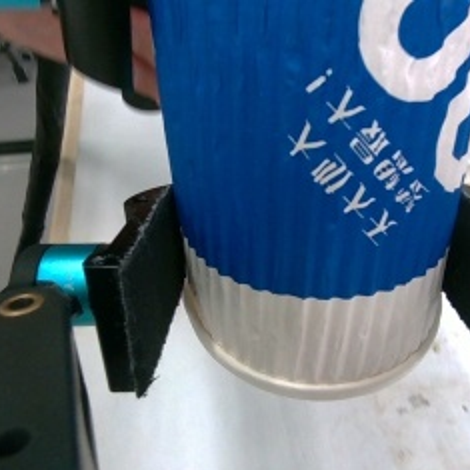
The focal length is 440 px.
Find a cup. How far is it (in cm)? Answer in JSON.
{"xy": [319, 89], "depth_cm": 6.6}
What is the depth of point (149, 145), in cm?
33.7
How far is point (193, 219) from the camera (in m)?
0.09
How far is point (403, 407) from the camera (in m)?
0.20
